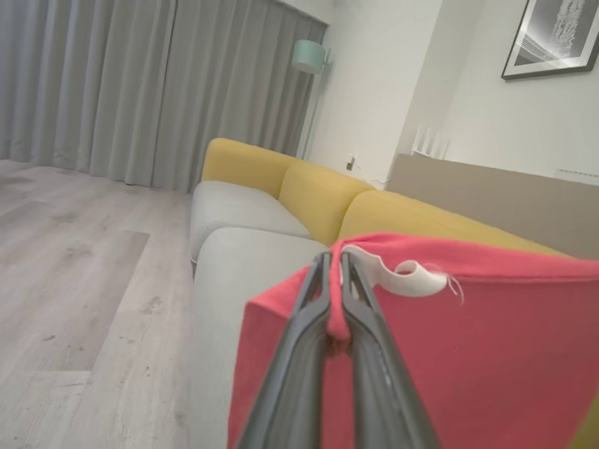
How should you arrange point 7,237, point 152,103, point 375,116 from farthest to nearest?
point 152,103 > point 375,116 > point 7,237

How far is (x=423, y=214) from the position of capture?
1037mm

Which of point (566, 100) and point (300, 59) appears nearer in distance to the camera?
point (566, 100)

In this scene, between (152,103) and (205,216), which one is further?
(152,103)

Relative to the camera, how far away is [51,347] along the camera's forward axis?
931 millimetres

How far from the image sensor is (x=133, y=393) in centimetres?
84.0

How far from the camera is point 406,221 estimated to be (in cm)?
107.8

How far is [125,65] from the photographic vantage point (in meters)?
2.872

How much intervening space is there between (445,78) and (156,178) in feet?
8.981

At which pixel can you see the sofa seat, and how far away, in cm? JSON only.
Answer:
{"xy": [234, 274], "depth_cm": 91.4}

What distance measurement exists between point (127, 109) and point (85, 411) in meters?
2.876

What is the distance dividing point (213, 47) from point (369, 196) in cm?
254.4

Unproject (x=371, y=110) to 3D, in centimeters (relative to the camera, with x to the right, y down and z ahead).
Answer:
(49.4, -78.4, 208.0)

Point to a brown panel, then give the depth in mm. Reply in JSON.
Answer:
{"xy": [558, 205], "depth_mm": 858}

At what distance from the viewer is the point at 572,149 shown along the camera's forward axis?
3.452ft

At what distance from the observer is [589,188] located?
0.786m

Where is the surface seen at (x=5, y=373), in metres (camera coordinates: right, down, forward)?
(-0.758, 0.383, 0.807)

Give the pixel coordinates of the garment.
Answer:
[495,348]

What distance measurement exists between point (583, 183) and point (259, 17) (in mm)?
3238

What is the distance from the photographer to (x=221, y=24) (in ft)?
9.912
